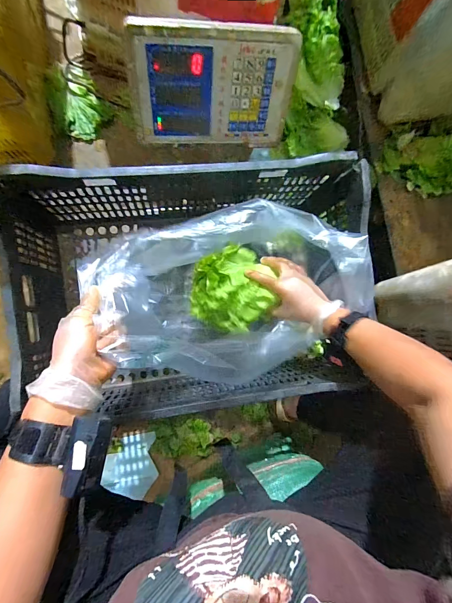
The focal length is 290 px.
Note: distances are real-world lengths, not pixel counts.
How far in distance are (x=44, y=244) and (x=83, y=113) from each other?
15.97 inches

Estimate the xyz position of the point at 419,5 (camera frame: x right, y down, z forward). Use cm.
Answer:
(34.9, -53.1, 55.7)

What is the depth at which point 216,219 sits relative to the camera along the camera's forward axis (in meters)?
0.449

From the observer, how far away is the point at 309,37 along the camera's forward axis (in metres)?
0.707

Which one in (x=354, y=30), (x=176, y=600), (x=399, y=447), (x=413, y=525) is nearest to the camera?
(x=176, y=600)

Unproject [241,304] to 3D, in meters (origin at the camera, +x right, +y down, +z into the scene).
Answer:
(0.025, 0.005, 0.500)

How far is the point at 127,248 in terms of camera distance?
40.0 cm

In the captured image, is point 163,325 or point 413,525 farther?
point 163,325

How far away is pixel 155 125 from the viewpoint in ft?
1.528

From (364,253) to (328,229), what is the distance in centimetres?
7.1

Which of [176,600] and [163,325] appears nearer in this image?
[176,600]

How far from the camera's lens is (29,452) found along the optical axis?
26.4 centimetres

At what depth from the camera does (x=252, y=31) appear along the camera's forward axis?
1.314ft

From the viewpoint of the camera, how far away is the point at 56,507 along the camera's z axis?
0.274m

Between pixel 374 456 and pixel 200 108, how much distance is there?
589 millimetres

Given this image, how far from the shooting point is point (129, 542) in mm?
358

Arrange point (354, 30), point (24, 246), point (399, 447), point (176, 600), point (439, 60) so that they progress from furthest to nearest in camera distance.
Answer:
point (354, 30), point (439, 60), point (24, 246), point (399, 447), point (176, 600)

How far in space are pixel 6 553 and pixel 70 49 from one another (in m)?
0.973

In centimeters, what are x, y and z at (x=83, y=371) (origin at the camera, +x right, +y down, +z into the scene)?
(-15.0, 7.3, 30.4)

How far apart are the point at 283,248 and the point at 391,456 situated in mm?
459

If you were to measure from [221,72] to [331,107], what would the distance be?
515mm

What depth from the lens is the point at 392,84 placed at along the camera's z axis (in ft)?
2.163

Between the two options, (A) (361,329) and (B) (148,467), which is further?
(B) (148,467)
